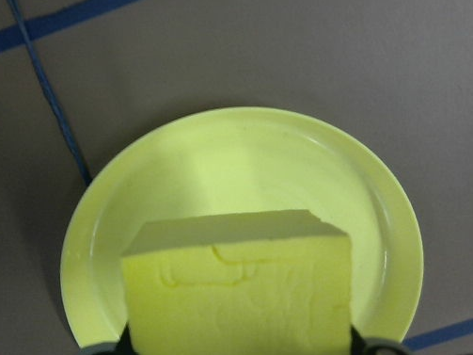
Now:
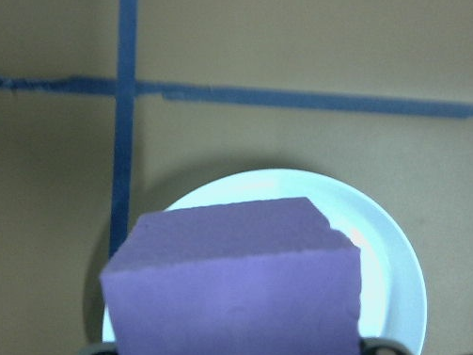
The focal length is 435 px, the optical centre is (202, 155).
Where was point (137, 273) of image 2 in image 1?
moved
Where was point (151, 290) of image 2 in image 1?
moved
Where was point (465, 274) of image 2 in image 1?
out of view
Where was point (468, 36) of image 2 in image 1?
out of view
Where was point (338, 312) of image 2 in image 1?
moved
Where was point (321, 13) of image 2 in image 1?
out of view
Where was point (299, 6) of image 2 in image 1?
out of view
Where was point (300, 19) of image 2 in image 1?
out of view
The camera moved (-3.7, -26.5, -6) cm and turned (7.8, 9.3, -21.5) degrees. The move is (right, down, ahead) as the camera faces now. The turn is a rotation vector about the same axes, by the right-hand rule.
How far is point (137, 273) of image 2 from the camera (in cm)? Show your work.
In image 1: it moved, so can't triangulate
Depth by eye ~ 10.9 cm
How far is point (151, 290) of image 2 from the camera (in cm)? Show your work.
In image 1: it moved, so can't triangulate
Depth by eye ~ 11.0 cm
